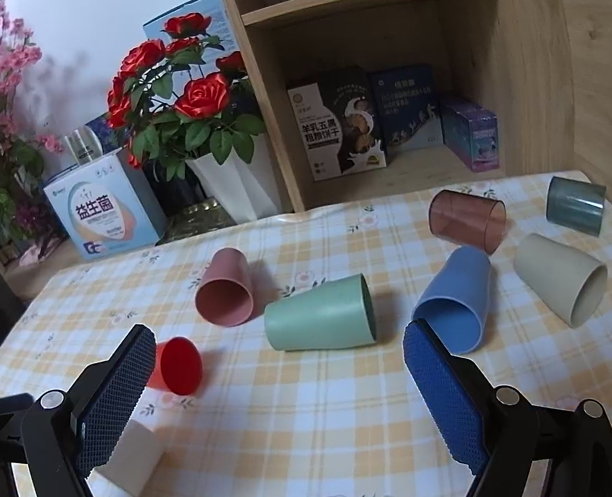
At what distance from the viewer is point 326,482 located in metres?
0.23

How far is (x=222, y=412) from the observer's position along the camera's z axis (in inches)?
12.11

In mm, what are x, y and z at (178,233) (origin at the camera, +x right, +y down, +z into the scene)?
(-293, -33, 749)

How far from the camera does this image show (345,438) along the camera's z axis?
0.848 feet

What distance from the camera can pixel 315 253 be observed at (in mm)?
499

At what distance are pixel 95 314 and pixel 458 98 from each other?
88.1 cm

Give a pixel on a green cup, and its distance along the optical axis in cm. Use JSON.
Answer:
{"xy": [319, 313], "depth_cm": 31.5}

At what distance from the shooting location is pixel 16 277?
0.88 meters

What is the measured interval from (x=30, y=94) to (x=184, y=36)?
0.82m

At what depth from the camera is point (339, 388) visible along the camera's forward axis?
0.30m

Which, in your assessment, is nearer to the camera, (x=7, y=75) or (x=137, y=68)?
(x=137, y=68)

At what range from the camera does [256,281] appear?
1.564 feet

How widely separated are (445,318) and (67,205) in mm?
834

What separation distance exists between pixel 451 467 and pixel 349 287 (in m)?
0.19

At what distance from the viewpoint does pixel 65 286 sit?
2.096 ft

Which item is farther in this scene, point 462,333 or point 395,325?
point 395,325

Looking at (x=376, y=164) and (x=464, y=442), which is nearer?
(x=464, y=442)

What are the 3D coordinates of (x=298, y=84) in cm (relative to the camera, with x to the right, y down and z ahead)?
(-1.0, -34.8, 66.4)
